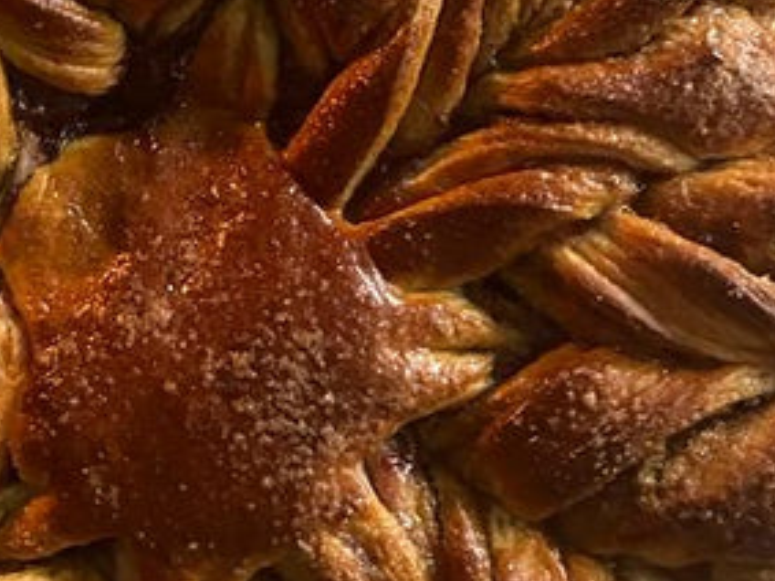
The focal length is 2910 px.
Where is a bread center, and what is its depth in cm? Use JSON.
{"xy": [209, 346], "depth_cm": 50.0}
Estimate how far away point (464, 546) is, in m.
0.498
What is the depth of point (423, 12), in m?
0.503
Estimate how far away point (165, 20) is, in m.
0.520
